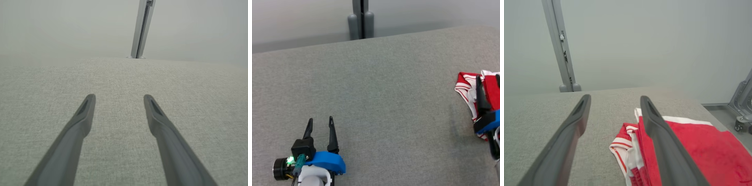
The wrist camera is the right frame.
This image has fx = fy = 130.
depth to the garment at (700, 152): 0.193 meters.
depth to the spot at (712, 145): 0.200 meters.
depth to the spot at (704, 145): 0.199 meters.
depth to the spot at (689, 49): 0.672 meters.
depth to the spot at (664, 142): 0.071 meters.
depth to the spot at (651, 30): 0.593 meters.
